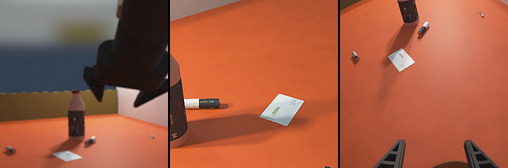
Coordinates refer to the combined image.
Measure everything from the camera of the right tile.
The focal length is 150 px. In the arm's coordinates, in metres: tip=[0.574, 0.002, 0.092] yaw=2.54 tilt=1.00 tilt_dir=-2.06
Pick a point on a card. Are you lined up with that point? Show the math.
Card: at (401, 60)
Spot straight below the gripper: (443, 159)
Offset right in the picture: about -0.119 m
Offset up in the picture: about 0.282 m
Picture right, in the arm's axes = (cos(yaw), sin(yaw)) = (cos(2.54), sin(2.54)) = (-0.824, 0.566)
Picture up, in the arm's axes = (-sin(yaw), cos(yaw)) = (-0.566, -0.824)
Move = offset right * picture right + offset up * picture up = -0.119 * (-0.824, 0.566) + 0.282 * (-0.566, -0.824) = (-0.062, -0.300) m
New position = tip + move = (0.574, 0.002) + (-0.062, -0.300) = (0.512, -0.298) m
Length of the move = sqrt((-0.062)^2 + (-0.300)^2) = 0.306 m
Lined up (within 0.02 m)? 0.306 >= 0.02, so no
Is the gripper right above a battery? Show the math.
Battery: at (423, 29)
Spot straight below the gripper: (443, 159)
Offset right in the picture: about -0.052 m
Offset up in the picture: about 0.407 m
Picture right, in the arm's axes = (cos(yaw), sin(yaw)) = (cos(2.54), sin(2.54)) = (-0.824, 0.566)
Picture up, in the arm's axes = (-sin(yaw), cos(yaw)) = (-0.566, -0.824)
Move = offset right * picture right + offset up * picture up = -0.052 * (-0.824, 0.566) + 0.407 * (-0.566, -0.824) = (-0.188, -0.365) m
New position = tip + move = (0.574, 0.002) + (-0.188, -0.365) = (0.386, -0.363) m
Length of the move = sqrt((-0.188)^2 + (-0.365)^2) = 0.411 m
Lined up (within 0.02 m)? 0.411 >= 0.02, so no
